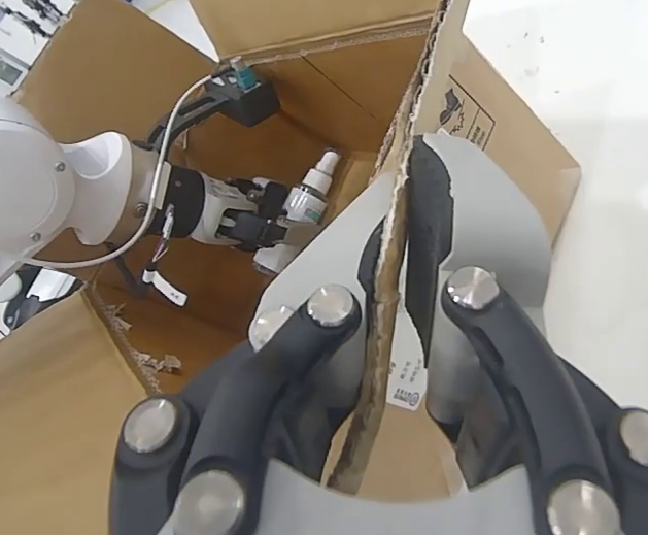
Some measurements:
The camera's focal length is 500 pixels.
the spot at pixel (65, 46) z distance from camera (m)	0.422
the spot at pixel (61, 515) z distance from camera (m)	0.253
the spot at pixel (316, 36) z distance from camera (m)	0.325
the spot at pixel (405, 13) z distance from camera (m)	0.244
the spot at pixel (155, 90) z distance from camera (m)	0.449
